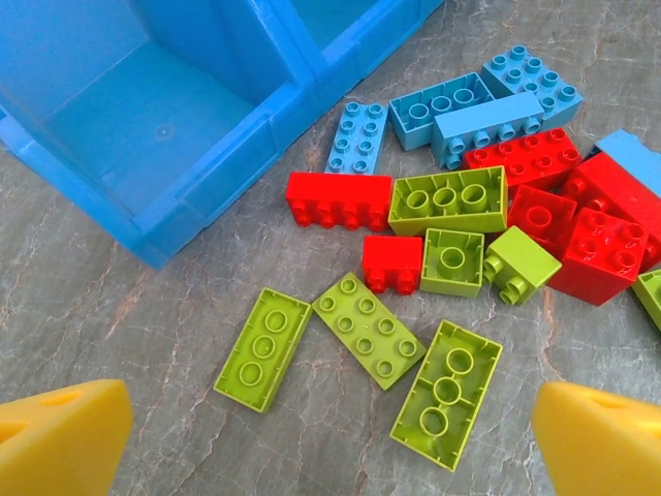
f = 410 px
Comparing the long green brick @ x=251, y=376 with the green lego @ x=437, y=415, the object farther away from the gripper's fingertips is the long green brick.
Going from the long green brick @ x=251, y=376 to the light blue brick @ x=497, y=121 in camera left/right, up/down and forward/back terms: 14.7 cm to the right, 15.0 cm up and 2.0 cm forward.
